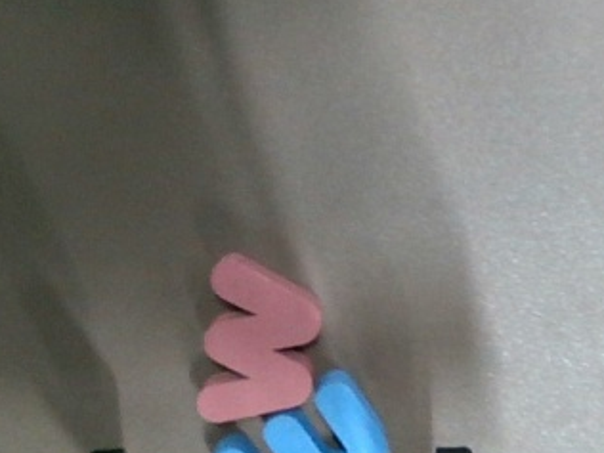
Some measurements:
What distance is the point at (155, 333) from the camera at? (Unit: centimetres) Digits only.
16.7
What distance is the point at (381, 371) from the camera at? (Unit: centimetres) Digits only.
16.6
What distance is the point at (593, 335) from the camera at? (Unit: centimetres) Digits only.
16.1
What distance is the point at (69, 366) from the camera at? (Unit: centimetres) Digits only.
17.0
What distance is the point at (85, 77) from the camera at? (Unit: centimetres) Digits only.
16.0
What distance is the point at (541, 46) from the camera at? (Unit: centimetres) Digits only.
15.3
